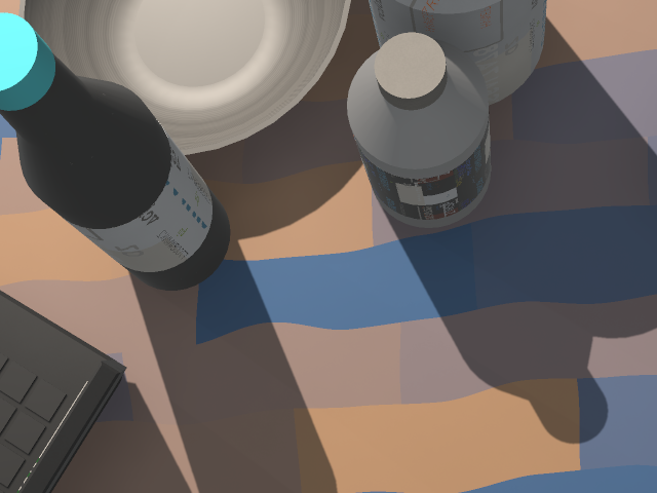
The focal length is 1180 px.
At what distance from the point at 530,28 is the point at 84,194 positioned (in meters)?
0.228

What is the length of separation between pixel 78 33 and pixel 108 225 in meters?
0.189

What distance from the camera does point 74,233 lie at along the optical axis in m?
0.638

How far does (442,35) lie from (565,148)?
0.114m

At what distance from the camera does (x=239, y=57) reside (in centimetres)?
64.8

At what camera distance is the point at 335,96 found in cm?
63.7

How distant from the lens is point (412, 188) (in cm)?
54.9

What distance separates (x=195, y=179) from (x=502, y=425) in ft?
0.629

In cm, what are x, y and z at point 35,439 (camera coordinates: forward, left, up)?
(59.7, 14.8, -9.7)

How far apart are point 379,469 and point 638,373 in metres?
0.135

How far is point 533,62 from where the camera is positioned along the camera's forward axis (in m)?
0.607

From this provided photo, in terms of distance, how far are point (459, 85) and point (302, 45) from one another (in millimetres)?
148

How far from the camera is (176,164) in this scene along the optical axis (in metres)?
0.523

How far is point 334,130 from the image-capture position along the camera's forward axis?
2.074 feet

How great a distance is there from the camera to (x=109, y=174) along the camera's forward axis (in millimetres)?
476

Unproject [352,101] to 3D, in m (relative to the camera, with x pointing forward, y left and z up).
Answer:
(0.531, -0.011, 0.066)

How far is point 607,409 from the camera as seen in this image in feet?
1.877

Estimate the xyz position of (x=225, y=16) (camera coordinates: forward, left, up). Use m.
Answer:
(0.656, 0.057, 0.128)
